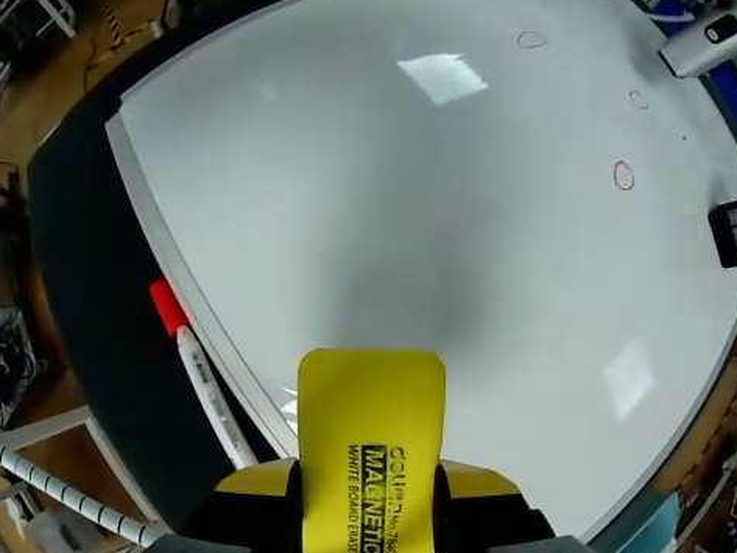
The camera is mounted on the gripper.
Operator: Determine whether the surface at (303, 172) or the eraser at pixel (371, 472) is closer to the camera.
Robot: The closer one is the eraser at pixel (371, 472).
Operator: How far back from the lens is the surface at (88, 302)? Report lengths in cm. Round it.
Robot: About 18 centimetres.
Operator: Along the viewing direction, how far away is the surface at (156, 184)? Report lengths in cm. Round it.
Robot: Roughly 20 centimetres from the viewpoint.
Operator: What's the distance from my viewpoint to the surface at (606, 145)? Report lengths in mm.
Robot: Roughly 227 millimetres from the viewpoint.
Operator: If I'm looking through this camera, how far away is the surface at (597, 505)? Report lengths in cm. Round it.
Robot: About 18 centimetres.
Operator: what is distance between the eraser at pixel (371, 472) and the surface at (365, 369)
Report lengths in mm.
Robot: Looks like 31 millimetres.
